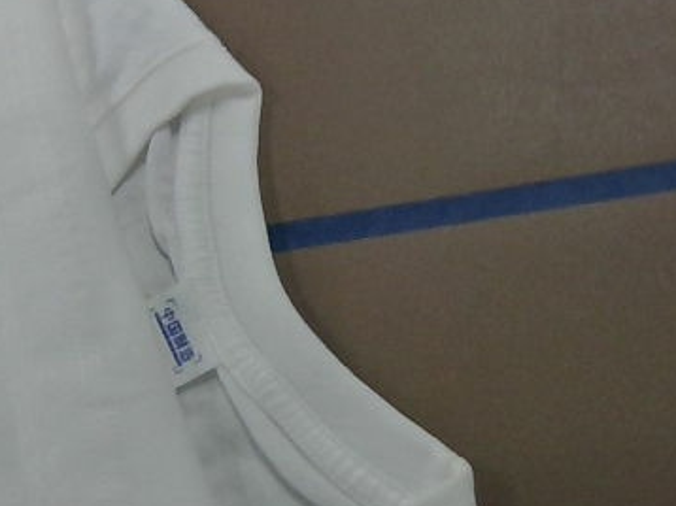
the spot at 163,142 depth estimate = 28.6 cm.
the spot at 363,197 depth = 28.2 cm.
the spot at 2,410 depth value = 26.4 cm.
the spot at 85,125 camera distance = 28.9 cm.
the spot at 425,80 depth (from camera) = 29.2 cm.
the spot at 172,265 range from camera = 27.3 cm.
